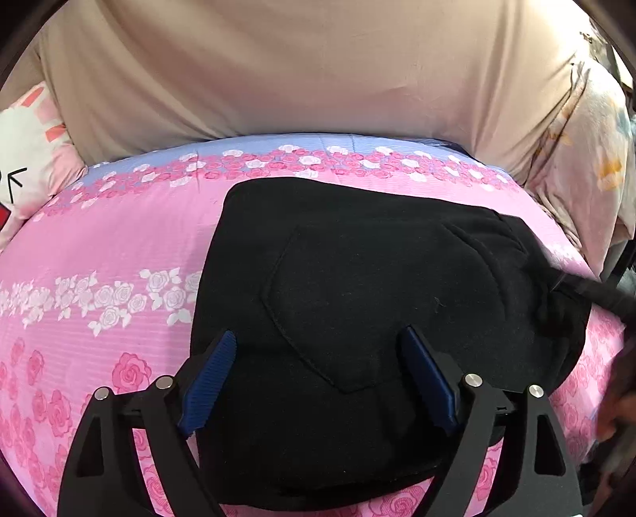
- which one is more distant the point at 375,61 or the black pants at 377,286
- That's the point at 375,61.
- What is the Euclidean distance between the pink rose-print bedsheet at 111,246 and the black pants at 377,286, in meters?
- They're about 0.346 m apart.
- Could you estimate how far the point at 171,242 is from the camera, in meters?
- The camera is 0.264 m from the point at 171,242.
